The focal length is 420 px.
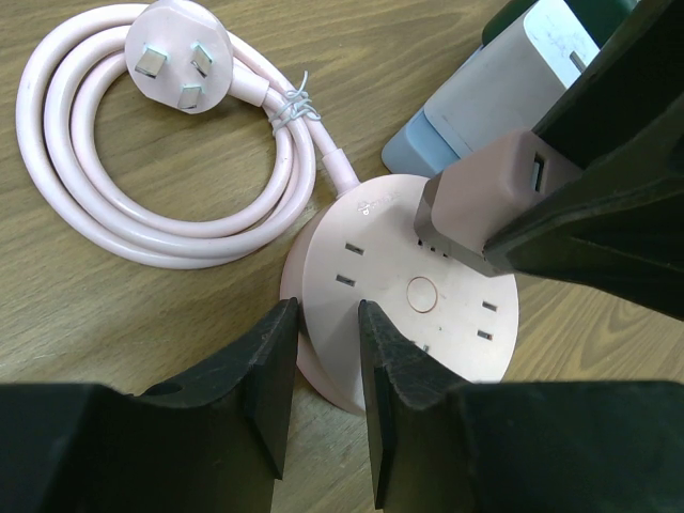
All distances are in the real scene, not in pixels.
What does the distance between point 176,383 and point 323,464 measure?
108 millimetres

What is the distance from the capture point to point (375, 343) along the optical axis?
0.10m

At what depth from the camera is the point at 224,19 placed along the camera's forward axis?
18.4cm

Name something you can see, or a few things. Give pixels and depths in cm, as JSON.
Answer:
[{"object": "round pink power strip", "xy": [428, 310], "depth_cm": 16.9}, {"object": "three-pin plug", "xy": [171, 49], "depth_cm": 14.8}]

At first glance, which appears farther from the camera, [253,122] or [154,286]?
[253,122]

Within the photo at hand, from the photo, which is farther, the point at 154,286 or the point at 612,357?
the point at 612,357

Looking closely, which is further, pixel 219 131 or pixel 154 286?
pixel 219 131

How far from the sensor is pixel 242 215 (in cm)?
16.8

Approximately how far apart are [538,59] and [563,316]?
0.491ft

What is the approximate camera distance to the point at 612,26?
17.1 cm

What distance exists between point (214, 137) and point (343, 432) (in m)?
0.13

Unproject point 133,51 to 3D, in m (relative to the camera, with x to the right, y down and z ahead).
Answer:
(-0.077, -0.076, 0.149)

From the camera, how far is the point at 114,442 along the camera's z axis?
0.04 metres

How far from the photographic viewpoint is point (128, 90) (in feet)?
0.53

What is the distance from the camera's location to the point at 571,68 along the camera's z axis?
0.14 meters

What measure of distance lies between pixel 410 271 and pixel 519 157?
0.07 m

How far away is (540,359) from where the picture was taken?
223 mm

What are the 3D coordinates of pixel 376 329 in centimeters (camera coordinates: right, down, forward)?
(0.8, 1.8, 11.2)
